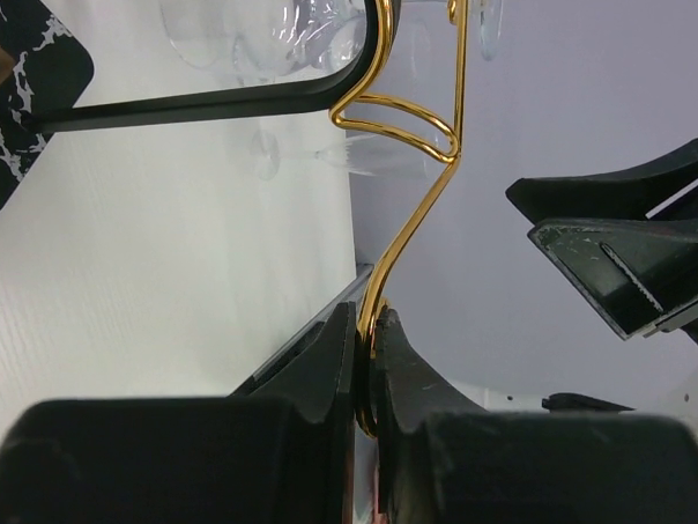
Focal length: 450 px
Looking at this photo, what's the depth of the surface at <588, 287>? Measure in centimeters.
It's roughly 23.5 centimeters from the lens.
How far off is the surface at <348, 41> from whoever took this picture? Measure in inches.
Close to 18.8 inches.
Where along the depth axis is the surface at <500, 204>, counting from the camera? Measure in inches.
Close to 29.2 inches.
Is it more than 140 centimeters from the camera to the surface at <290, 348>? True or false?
False.
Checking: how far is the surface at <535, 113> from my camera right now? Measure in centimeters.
Roughly 67.2 centimeters.
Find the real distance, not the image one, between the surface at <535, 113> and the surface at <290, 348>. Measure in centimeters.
50.2 centimeters or so.
